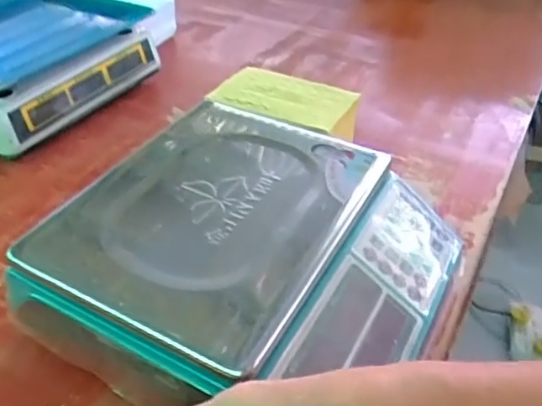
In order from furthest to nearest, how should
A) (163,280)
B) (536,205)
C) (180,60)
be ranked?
(536,205) → (180,60) → (163,280)

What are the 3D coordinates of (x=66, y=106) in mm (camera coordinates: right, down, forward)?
(-269, -128, 735)

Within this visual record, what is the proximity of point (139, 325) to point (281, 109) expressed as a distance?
0.320 m

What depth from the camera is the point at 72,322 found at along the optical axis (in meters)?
0.444

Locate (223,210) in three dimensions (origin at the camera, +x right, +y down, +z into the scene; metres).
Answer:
(-0.042, 0.007, 0.498)

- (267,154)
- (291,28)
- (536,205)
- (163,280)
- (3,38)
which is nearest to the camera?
(163,280)

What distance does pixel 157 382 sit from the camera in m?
0.434

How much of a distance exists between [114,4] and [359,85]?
39.6 cm

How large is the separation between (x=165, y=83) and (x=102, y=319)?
1.816ft

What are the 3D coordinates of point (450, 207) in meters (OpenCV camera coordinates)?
(0.207, 0.005, 0.669)

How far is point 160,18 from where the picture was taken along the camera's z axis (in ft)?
3.165

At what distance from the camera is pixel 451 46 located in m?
1.147

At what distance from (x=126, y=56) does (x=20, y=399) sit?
1.678 feet

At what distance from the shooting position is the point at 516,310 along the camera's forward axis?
1.616 metres

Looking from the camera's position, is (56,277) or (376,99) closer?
(56,277)

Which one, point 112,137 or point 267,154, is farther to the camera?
point 112,137

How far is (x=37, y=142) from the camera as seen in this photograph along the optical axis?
0.704 meters

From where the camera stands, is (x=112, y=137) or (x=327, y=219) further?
(x=112, y=137)

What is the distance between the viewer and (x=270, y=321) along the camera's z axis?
41.2 centimetres

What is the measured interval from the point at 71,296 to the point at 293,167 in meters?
0.235

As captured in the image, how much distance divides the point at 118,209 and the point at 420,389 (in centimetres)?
29.8

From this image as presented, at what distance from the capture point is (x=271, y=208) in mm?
503

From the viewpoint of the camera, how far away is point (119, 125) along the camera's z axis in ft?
2.544
